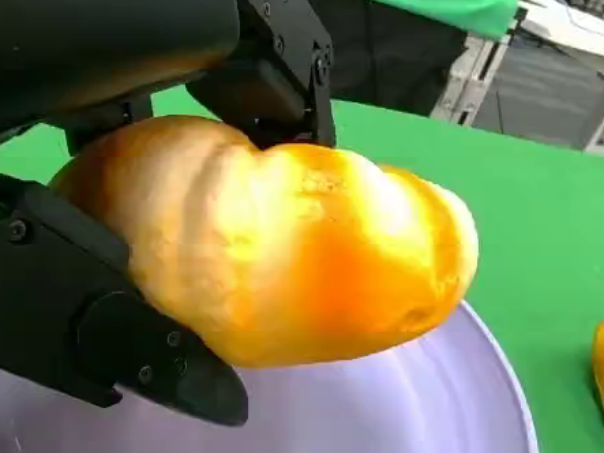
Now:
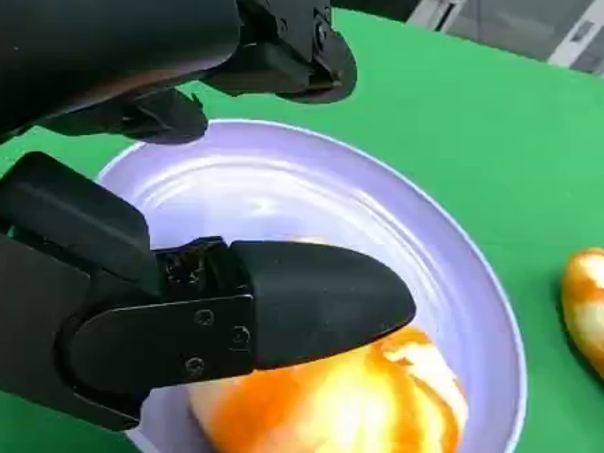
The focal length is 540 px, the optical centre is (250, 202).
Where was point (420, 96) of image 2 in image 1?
[416, 171]
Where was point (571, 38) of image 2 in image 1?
[597, 142]
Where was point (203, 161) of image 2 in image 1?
hidden
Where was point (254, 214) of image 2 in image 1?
hidden
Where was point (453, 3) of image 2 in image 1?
[466, 111]
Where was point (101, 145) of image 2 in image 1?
hidden
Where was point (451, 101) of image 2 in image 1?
[452, 177]
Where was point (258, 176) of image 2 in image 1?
hidden
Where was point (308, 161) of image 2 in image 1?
hidden
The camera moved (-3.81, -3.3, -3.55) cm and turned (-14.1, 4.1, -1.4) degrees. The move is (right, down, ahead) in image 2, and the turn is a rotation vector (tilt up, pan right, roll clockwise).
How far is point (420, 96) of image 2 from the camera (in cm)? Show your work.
Same point in image 1: (416, 171)
Lens distortion: small
Corrected for the turn = (416, 171) rotated by (14.1, -4.1, 1.4) degrees = (383, 39)
Shift in y = 39 − 96 = -57 px
Pixels from centre = 39 − 202 = -163 px
Depth = (focal length × move down − pixels from centre × move ahead) ÷ shift = (540 × (-3.3) − (-163) × (-3.55)) ÷ (-57) = (-1782 − 578.65) ÷ (-57) = -2360.65 ÷ (-57) = 41.4 cm
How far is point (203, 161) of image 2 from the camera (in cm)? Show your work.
Same point in image 1: hidden, so can't triangulate
Depth ≈ 27.0 cm
